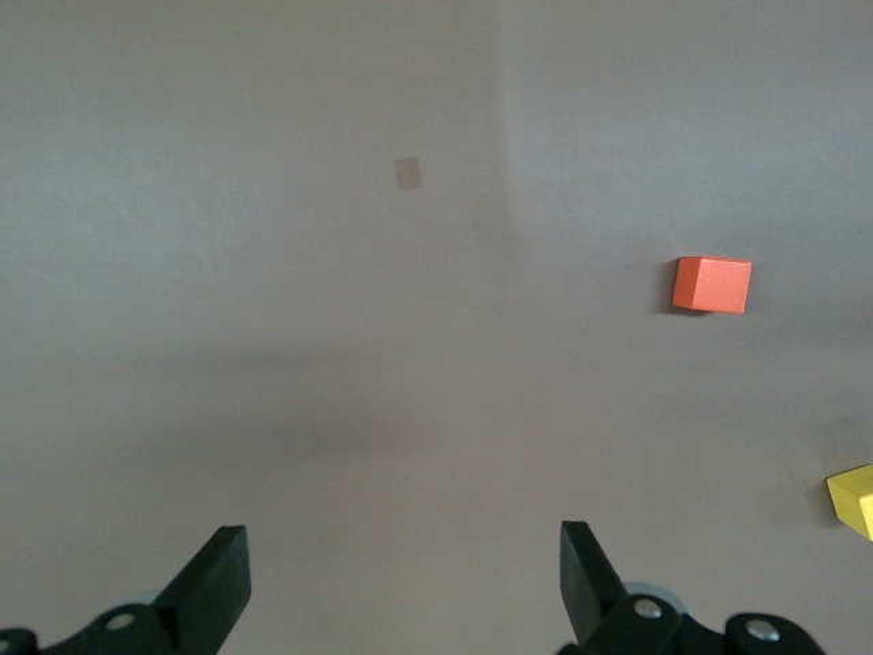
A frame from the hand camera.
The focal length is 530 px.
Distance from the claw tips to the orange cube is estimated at 42.6 centimeters.
